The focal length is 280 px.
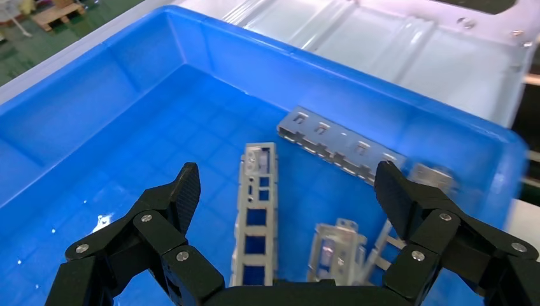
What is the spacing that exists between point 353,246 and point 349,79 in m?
0.133

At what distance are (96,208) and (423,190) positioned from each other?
0.263m

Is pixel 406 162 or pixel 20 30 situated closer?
pixel 406 162

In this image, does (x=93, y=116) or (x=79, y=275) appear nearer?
(x=79, y=275)

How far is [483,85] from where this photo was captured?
1.018 ft

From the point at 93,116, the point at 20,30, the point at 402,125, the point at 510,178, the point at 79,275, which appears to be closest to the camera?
the point at 79,275

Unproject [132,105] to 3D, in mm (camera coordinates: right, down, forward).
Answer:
(-162, -60, 323)

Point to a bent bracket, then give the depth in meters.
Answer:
(334,249), 0.203 meters

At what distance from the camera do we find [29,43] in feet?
6.813

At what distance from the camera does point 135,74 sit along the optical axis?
1.023 ft

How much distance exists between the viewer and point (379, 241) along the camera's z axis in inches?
8.43

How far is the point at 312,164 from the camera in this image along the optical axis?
0.262m

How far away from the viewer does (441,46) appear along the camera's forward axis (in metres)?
0.356

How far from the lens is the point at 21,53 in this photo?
201.3 cm

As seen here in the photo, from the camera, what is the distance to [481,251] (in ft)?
0.311

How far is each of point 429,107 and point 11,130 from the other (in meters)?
0.342

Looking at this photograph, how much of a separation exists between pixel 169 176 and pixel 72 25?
2.660 meters

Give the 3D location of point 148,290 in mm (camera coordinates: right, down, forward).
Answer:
(-94, 103, 211)
